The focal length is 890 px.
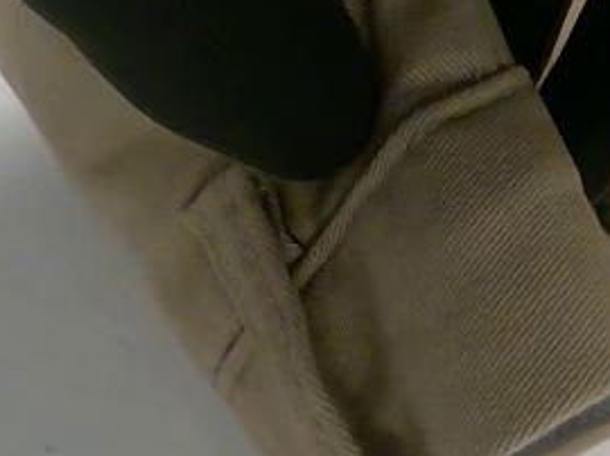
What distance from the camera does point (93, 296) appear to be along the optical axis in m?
0.159

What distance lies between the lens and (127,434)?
0.154 m

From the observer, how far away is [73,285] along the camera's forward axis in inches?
6.23

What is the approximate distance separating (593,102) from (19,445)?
0.344 feet

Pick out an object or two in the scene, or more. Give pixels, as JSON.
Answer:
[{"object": "folded waistband", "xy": [462, 314]}]

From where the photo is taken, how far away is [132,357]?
0.517 ft

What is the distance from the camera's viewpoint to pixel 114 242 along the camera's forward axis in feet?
0.533

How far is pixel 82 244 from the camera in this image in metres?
0.161

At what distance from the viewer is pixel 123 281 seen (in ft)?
0.528

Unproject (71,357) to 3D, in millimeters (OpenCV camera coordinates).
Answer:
(-38, 21, 155)

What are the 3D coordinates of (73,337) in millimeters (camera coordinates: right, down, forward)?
(-38, 18, 156)

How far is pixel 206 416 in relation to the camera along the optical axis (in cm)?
15.8
